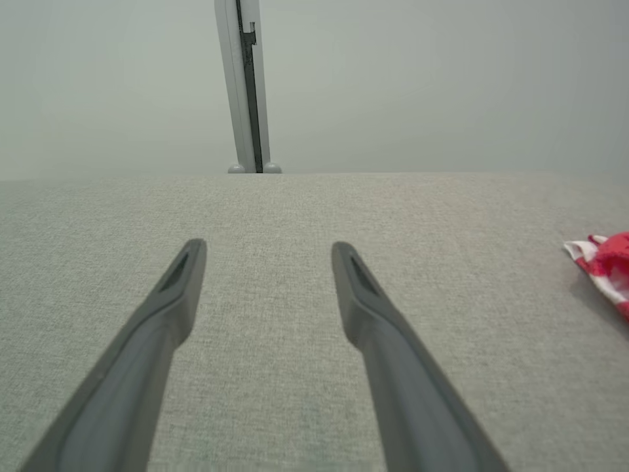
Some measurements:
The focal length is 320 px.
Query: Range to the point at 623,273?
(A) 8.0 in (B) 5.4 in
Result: A
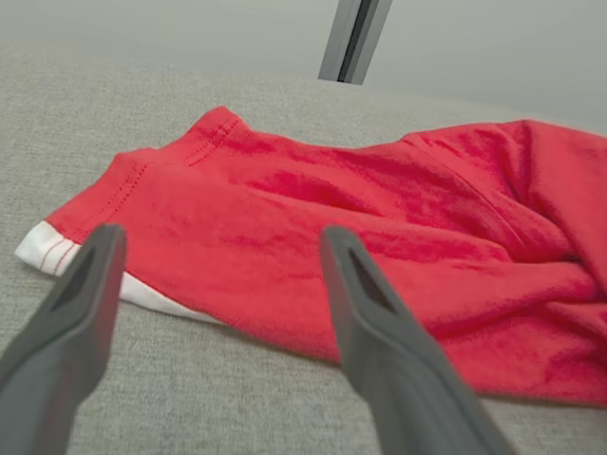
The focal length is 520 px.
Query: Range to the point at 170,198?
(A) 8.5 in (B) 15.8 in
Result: A
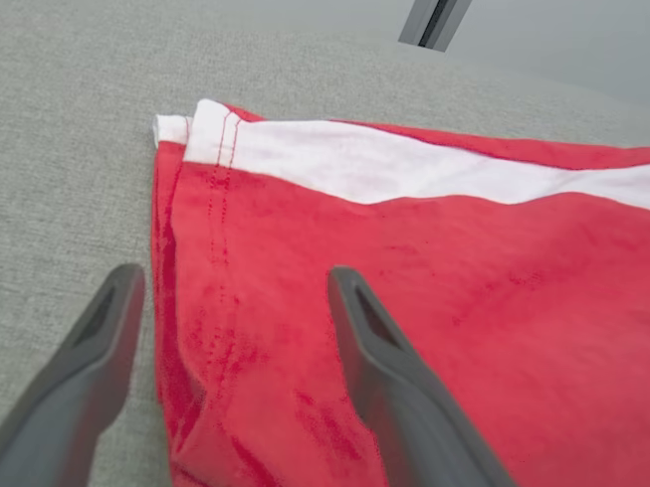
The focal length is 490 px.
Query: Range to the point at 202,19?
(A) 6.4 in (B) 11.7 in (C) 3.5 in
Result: B
